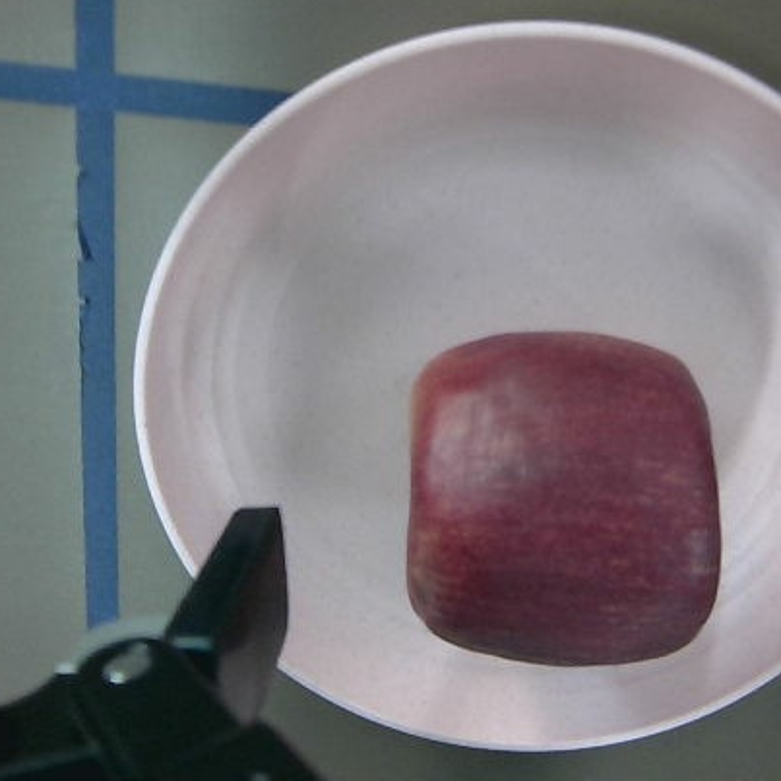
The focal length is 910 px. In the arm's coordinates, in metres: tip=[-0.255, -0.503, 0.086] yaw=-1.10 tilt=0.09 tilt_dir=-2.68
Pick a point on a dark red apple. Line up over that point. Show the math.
Dark red apple: pixel (564, 547)
Going straight down, the gripper lands at: (549, 488)
Error right in the image ≈ 0.003 m
Error up in the image ≈ -0.012 m
Image right, in the arm's axes = (cos(yaw), sin(yaw)) = (cos(-1.10), sin(-1.10)) = (0.454, -0.891)
Image up, in the arm's axes = (-sin(yaw), cos(yaw)) = (0.891, 0.454)
Move = error right × image right + error up × image up = 0.003 × (0.454, -0.891) + (-0.012) × (0.891, 0.454) = (-0.009, -0.008) m
Target = tip + move = (-0.255, -0.503) + (-0.009, -0.008) = (-0.264, -0.511) m
Length of the move = √((-0.009)² + (-0.008)²) = 0.012 m
Lined up to begin with (within 0.02 m)? 0.012 < 0.02, so yes
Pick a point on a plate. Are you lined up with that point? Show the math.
Plate: pixel (479, 181)
Going straight down, the gripper lands at: (549, 488)
Error right in the image ≈ -0.014 m
Error up in the image ≈ 0.049 m
Image right, in the arm's axes = (cos(yaw), sin(yaw)) = (cos(-1.10), sin(-1.10)) = (0.454, -0.891)
Image up, in the arm's axes = (-sin(yaw), cos(yaw)) = (0.891, 0.454)
Move = error right × image right + error up × image up = -0.014 × (0.454, -0.891) + 0.049 × (0.891, 0.454) = (0.037, 0.035) m
Target = tip + move = (-0.255, -0.503) + (0.037, 0.035) = (-0.218, -0.468) m
Length of the move = √(0.037² + 0.035²) = 0.051 m
Lined up (within 0.02 m)? 0.051 ≥ 0.02, so no
